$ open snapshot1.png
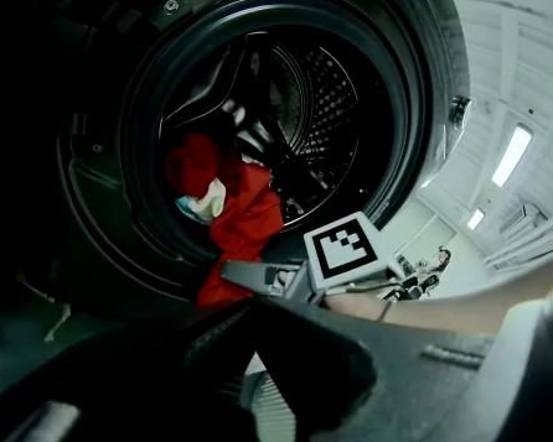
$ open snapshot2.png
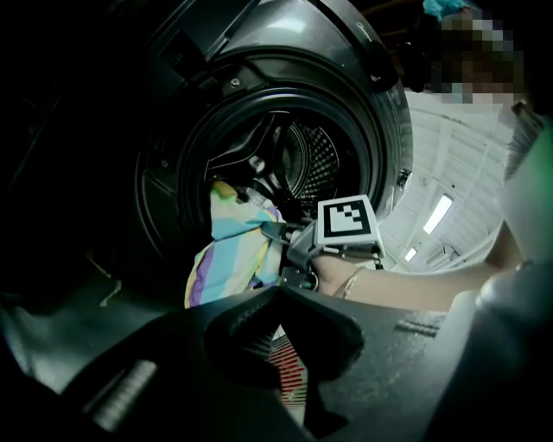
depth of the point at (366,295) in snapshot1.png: 161 mm.
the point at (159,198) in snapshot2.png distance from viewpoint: 157 mm.
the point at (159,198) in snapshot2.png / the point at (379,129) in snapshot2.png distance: 415 mm.
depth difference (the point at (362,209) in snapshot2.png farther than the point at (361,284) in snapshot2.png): 21 mm.
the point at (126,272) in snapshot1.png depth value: 206 mm.
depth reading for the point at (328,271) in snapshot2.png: 142 mm.
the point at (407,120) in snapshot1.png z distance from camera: 222 mm.
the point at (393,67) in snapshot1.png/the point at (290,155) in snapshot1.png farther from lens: The point at (290,155) in snapshot1.png.
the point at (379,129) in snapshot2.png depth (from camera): 185 mm.
